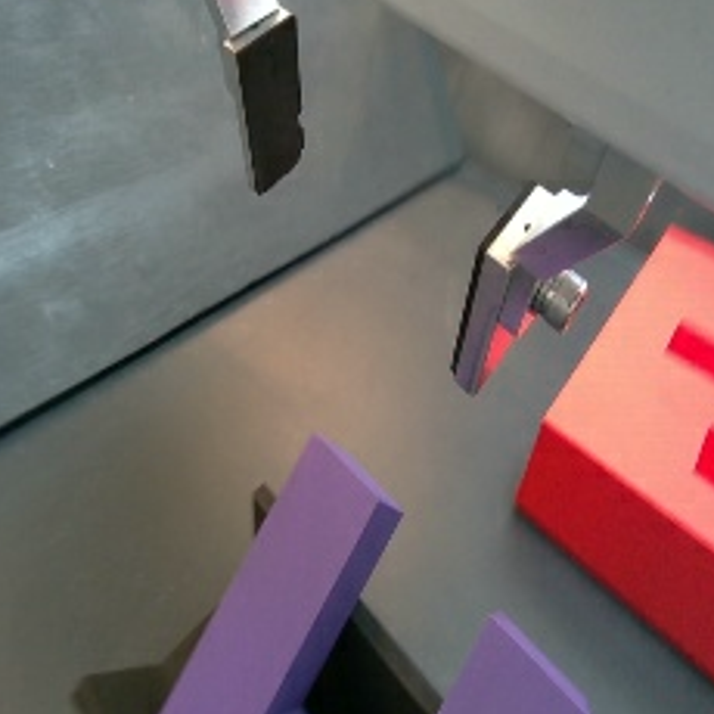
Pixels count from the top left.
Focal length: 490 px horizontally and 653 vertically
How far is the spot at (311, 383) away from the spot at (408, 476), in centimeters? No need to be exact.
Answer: 8 centimeters.
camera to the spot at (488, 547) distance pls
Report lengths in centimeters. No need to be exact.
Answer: 26 centimeters.
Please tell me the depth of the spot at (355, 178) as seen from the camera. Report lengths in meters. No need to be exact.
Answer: 0.45 meters.
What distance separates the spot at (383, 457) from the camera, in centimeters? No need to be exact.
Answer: 29 centimeters.
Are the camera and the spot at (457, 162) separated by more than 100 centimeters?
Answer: No.
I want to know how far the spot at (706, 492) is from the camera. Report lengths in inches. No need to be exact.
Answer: 9 inches.
